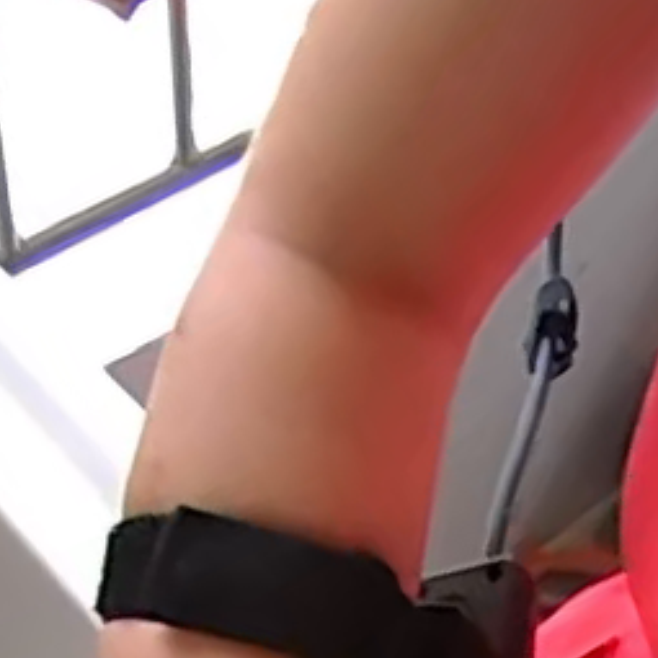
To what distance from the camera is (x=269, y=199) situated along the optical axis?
317 mm

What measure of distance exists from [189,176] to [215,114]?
45 millimetres

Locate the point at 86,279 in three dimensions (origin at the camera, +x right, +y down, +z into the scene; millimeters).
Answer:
(-146, -30, 883)

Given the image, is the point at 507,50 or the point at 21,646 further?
the point at 21,646

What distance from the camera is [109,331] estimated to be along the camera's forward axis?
2.941 ft

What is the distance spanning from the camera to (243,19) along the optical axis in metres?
0.868

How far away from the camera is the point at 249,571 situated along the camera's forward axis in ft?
0.979

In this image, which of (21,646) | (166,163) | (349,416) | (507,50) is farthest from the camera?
(166,163)

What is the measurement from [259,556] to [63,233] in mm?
585

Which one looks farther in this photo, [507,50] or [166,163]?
[166,163]

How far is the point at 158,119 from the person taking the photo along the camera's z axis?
841 millimetres

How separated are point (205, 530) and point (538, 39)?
11.7cm

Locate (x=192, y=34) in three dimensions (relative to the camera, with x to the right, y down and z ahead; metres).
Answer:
(-0.079, -0.170, 0.845)

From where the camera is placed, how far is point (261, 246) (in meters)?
0.318

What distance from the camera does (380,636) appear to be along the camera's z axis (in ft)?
1.049

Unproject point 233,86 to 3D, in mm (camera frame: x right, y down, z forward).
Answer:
(-59, -150, 904)

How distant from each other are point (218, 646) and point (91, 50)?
1.697ft

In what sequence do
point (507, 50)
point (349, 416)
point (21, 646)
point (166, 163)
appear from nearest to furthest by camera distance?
point (507, 50), point (349, 416), point (21, 646), point (166, 163)

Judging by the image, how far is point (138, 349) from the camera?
904mm

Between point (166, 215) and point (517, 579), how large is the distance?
57.8 cm

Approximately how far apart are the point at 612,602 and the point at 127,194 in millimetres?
500

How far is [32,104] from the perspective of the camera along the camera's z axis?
76.2 centimetres
